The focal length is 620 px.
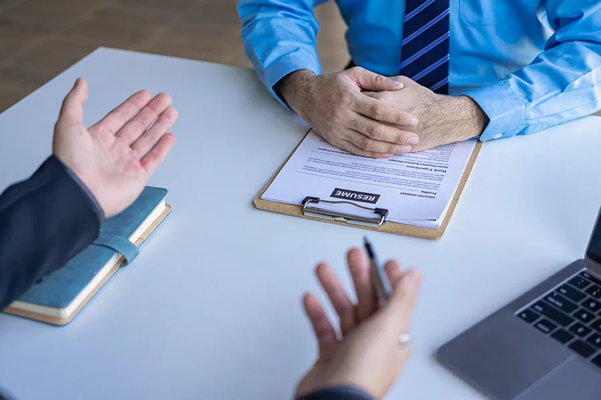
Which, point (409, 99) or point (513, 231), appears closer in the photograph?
point (513, 231)

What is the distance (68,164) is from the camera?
2.87ft

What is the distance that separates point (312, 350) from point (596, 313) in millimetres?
365

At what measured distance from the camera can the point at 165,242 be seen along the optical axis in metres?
1.00

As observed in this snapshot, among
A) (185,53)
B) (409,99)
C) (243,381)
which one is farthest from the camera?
(185,53)

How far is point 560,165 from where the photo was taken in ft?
3.63

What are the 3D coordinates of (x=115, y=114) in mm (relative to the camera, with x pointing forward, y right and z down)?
(1009, -301, -139)

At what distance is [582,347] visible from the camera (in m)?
0.76

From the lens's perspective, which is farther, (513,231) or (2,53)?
(2,53)

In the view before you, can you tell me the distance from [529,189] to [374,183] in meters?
0.26

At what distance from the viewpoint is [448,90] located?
1426 mm

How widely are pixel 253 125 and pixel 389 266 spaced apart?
64 cm

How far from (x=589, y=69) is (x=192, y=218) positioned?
83cm

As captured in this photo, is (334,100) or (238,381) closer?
(238,381)

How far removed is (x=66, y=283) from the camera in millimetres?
899

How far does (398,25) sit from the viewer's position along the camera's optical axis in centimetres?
147

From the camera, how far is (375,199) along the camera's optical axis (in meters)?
1.04

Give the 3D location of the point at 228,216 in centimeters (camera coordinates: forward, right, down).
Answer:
(104, -12, 3)

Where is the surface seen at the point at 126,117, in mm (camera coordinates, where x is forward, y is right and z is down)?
(1019, -285, -135)

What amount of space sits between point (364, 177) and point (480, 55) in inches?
21.9

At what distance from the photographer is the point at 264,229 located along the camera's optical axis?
1012mm

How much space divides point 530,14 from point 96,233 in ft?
3.56

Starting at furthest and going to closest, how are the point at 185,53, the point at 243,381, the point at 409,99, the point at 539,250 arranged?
the point at 185,53 → the point at 409,99 → the point at 539,250 → the point at 243,381
